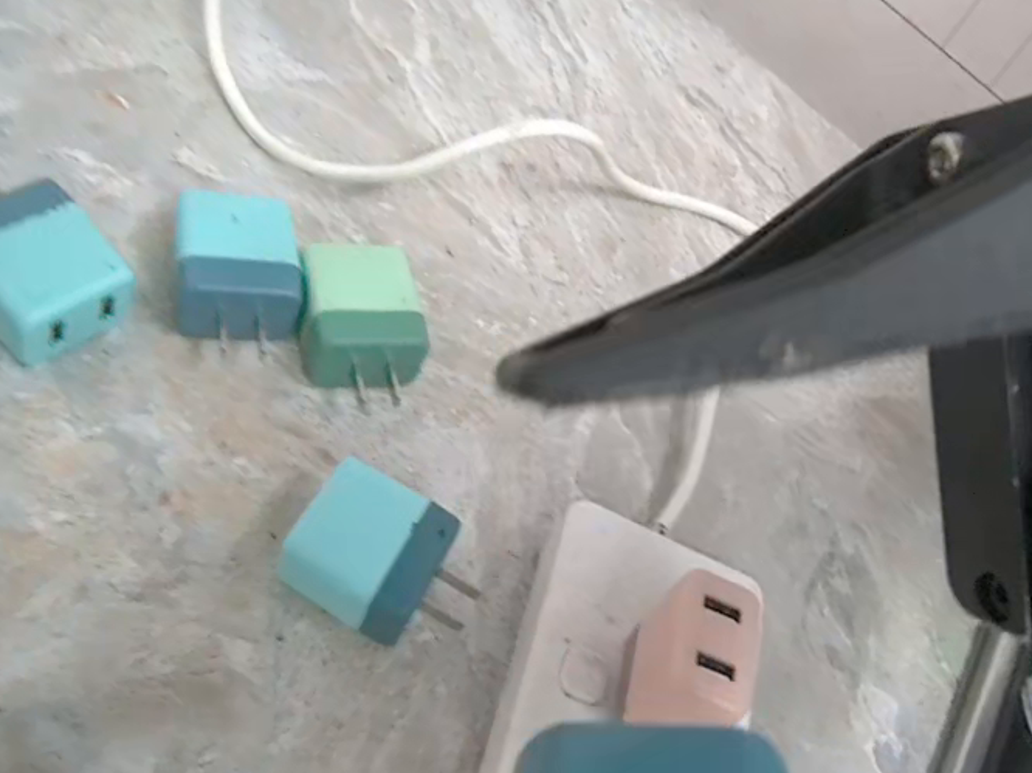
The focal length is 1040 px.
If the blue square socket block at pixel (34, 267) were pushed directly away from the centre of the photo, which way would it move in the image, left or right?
Left
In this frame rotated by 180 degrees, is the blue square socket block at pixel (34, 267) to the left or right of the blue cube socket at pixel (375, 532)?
Right
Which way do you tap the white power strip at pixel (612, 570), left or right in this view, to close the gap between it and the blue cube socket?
Left
